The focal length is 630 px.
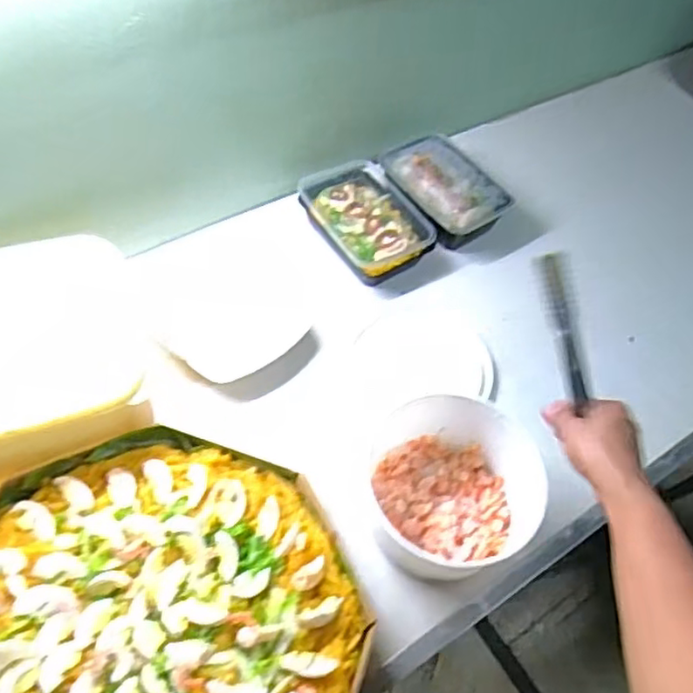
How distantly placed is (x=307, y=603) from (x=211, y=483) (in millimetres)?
140

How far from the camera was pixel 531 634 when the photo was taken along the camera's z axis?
124.4 centimetres

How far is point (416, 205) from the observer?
32.65 inches

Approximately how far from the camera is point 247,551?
56.1 cm

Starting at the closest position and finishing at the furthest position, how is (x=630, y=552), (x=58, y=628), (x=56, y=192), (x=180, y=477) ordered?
(x=630, y=552) → (x=58, y=628) → (x=180, y=477) → (x=56, y=192)

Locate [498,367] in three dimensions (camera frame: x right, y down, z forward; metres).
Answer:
(0.180, 0.024, 0.743)

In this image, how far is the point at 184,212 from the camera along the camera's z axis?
2.576ft

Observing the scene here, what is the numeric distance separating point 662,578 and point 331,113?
2.318ft

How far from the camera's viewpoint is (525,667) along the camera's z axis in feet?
4.030

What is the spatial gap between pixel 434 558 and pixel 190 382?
310 mm

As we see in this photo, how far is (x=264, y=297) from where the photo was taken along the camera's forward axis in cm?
77.5

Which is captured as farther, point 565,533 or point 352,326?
point 352,326

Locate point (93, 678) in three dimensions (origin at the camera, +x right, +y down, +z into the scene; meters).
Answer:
(-0.201, 0.264, 0.500)

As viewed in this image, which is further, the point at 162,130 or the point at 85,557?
the point at 162,130

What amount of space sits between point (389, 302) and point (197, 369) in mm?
256

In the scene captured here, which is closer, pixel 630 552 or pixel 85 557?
pixel 630 552

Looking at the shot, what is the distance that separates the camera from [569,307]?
53.3 centimetres

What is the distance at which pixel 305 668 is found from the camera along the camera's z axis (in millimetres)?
511

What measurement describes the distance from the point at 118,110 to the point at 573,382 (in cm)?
51.5

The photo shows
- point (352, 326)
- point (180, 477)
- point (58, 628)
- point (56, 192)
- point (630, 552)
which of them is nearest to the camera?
point (630, 552)

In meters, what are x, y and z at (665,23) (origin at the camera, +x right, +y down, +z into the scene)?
(0.724, -0.734, 1.427)

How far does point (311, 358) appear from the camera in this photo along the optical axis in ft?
2.399

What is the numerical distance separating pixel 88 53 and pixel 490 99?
1149 millimetres
